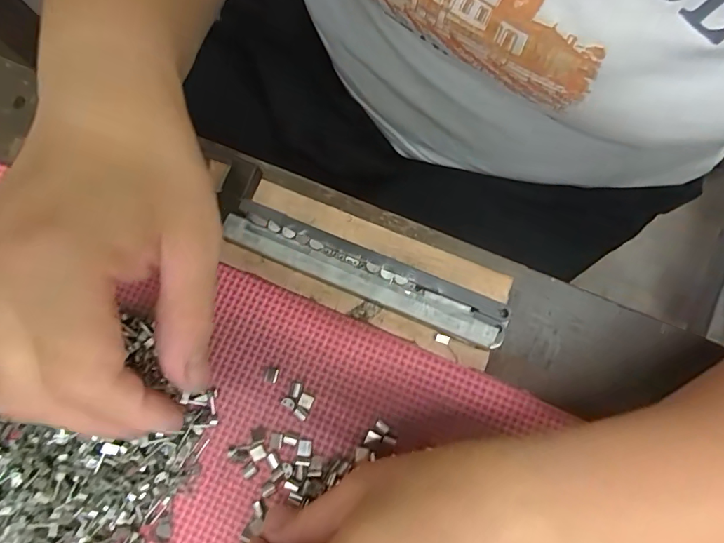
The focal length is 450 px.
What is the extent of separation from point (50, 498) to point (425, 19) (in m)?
0.270

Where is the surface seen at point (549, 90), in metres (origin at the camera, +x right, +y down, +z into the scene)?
(0.082, -0.079, 0.196)

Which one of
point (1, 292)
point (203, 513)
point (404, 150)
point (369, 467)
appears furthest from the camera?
point (404, 150)

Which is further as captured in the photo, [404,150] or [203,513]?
[404,150]

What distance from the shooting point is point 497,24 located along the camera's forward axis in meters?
0.186

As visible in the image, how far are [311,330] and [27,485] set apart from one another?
5.45 inches

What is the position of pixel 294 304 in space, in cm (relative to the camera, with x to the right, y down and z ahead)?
(-3.4, 1.6, 22.2)

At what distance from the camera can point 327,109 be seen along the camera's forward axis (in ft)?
1.161

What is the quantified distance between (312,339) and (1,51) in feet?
1.167

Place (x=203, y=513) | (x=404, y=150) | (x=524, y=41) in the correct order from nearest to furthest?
(x=524, y=41)
(x=203, y=513)
(x=404, y=150)

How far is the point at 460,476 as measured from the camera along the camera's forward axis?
0.129 metres

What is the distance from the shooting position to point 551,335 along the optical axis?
22.4 centimetres

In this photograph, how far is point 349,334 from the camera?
218 millimetres

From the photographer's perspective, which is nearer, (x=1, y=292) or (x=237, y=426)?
(x=1, y=292)

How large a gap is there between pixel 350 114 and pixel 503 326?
0.232 meters

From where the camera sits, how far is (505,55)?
19.5 centimetres

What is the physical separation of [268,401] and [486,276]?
0.125 metres

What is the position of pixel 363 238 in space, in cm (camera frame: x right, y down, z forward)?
(0.1, -1.8, 23.8)

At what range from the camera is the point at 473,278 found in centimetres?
23.1

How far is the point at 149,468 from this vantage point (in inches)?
8.03

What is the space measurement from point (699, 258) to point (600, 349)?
2.550 feet

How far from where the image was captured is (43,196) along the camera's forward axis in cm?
12.9

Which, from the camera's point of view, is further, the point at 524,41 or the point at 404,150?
the point at 404,150
